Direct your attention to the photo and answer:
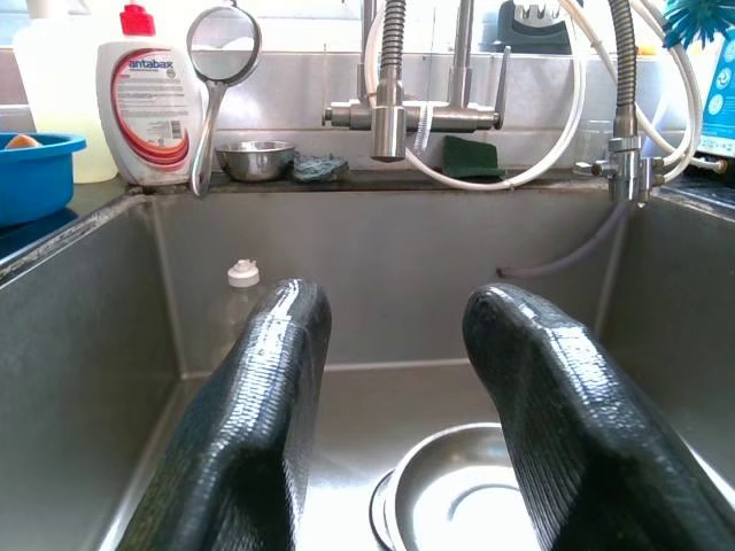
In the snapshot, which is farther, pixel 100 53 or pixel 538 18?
pixel 538 18

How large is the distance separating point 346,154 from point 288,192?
84 millimetres

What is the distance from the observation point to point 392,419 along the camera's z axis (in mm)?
487

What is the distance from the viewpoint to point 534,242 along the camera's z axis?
0.521 m

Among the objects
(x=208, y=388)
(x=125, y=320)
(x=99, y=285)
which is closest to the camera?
(x=208, y=388)

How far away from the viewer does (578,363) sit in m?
0.065

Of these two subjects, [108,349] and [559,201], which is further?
[559,201]

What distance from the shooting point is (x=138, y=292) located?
425 millimetres

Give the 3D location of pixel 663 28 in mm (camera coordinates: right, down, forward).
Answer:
(236, -199, 375)

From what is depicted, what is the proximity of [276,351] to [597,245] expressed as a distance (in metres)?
0.535

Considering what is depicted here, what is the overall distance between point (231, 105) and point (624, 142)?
37.7cm

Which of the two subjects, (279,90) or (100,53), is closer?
(100,53)

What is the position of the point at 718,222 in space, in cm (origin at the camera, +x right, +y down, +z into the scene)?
(30.0, -4.4, 39.9)

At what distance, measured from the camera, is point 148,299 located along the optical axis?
0.448m

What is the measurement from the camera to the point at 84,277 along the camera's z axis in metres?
0.335

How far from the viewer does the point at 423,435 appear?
46.8 cm

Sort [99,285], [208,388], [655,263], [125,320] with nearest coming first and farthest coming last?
[208,388] → [99,285] → [125,320] → [655,263]

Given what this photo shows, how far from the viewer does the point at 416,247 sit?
0.508 metres

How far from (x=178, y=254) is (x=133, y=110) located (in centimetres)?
14.3

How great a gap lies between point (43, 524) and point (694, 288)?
1.742 feet

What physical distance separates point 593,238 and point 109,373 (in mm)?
499

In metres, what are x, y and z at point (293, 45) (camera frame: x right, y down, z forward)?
(-0.083, -0.240, 0.487)

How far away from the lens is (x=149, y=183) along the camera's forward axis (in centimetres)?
45.1
